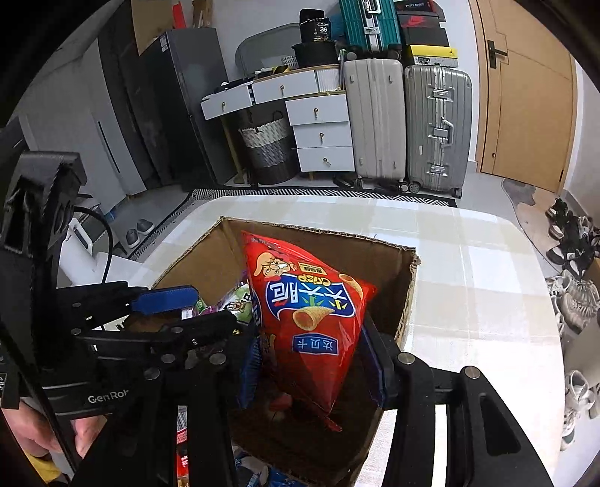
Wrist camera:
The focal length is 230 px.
Query: Find the real distance, not the image one, between pixel 437,125 and pixel 293,136. [cm] Round it.
Result: 93
Query: Does pixel 440,188 lie beyond 52 cm of the camera?
Result: Yes
Query: Checking: how far is pixel 305,383 from my camera right now (cm)? Round it.
Result: 8
Query: Please report the distance between the lens and pixel 277,252. [cm] Round it.
Result: 11
Query: Next: depth of pixel 166,184 minus depth of pixel 437,125. [cm] Round it.
Result: 115
Query: Compared with pixel 293,136, is pixel 426,184 closer to the camera?
Result: Yes
